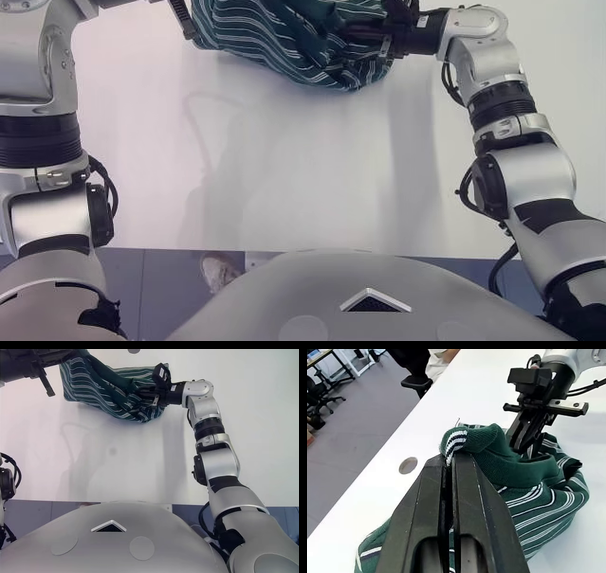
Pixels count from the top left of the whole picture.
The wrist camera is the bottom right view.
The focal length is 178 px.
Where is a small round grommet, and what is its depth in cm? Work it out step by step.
Position in the image: (408, 465)
Opposite edges: (399, 473), (416, 458)
Size in the image = √((416 - 399)² + (473 - 458)²) = 23 px
Real size ≈ 5.2 cm
Distance = focal length · real size / size in the image = 178 · 5.2 / 23 = 40.2 cm
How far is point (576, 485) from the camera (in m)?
0.20
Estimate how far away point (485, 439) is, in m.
0.09
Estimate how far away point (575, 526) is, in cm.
22.9
